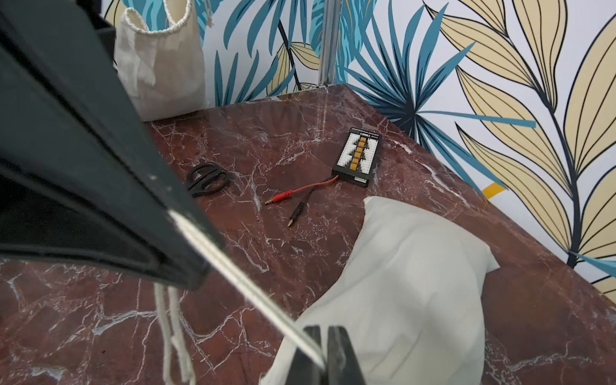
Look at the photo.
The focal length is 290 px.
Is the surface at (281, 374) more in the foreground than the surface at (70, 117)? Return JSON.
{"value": false}
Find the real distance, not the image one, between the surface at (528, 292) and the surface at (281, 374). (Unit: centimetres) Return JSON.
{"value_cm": 35.0}
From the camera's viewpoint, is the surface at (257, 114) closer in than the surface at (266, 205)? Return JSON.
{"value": false}
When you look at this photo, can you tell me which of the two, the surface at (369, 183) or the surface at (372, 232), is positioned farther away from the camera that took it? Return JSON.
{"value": "surface at (369, 183)"}
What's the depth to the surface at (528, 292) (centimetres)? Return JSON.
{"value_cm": 37.9}
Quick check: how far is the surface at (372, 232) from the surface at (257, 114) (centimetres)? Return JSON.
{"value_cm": 41.2}
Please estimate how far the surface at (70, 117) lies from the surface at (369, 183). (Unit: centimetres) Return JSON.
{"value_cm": 46.8}
